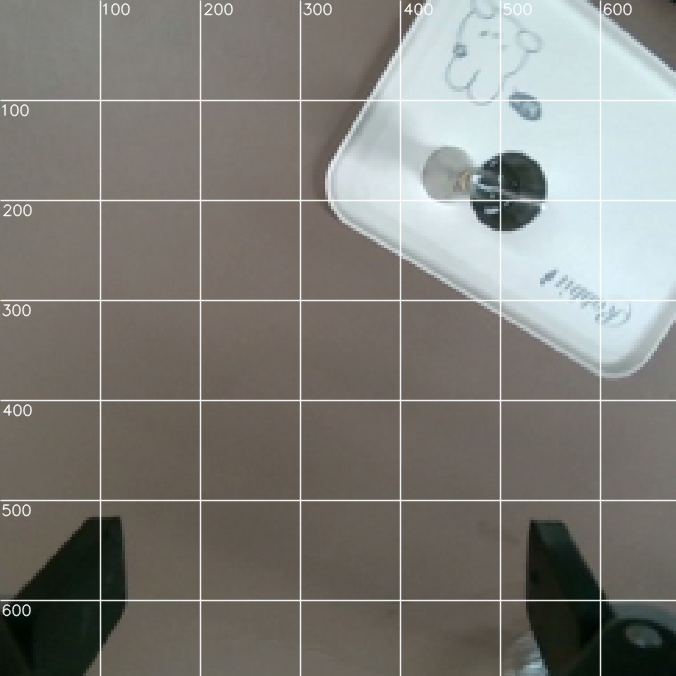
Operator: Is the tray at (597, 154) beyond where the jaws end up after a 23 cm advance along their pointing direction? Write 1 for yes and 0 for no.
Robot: 1
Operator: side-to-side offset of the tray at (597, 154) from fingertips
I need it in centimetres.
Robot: 18.4 cm to the right
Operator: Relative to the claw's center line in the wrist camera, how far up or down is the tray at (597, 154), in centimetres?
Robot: 14.3 cm up
